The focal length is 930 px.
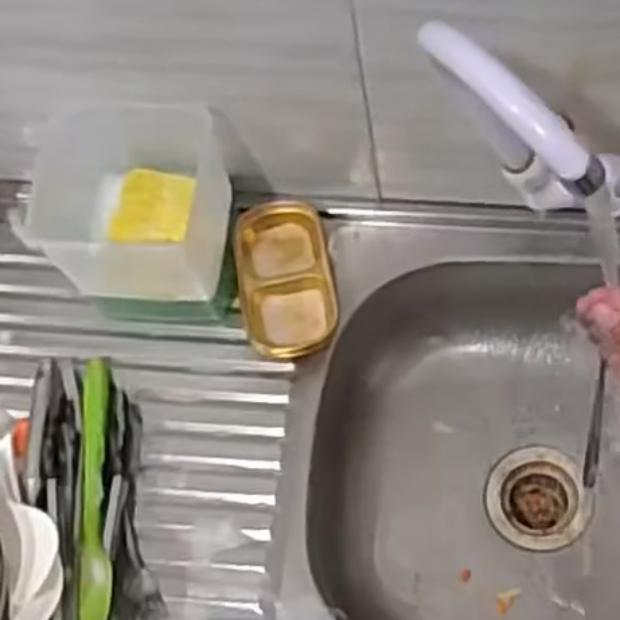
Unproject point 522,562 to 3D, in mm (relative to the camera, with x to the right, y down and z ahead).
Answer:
(206, 246, 871)

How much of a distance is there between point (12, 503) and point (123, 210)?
0.899 feet

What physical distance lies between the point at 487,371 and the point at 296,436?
0.22 metres

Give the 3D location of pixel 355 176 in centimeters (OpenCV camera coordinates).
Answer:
(4.5, -12.3, 90.4)

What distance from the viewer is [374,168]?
886 mm

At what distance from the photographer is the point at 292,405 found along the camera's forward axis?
848 millimetres

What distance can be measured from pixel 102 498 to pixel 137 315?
0.658 ft

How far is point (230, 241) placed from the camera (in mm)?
885

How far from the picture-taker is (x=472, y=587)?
86.9cm

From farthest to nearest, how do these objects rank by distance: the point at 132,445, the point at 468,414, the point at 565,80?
the point at 468,414, the point at 132,445, the point at 565,80

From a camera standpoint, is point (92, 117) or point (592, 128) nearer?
point (592, 128)

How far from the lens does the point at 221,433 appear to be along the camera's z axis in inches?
33.48

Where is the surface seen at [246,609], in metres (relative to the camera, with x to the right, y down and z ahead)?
(-0.054, 0.252, 0.772)

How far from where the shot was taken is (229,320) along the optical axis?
0.91 metres

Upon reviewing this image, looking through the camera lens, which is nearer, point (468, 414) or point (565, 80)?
point (565, 80)

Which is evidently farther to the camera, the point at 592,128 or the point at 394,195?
the point at 394,195

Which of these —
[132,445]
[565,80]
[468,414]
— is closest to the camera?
[565,80]

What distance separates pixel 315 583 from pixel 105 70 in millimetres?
470

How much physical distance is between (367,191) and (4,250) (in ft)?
1.22

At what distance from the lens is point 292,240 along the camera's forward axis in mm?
904

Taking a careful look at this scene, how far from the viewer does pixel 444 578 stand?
0.87 meters

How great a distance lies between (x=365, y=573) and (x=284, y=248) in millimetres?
315

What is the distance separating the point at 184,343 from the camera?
90.6cm
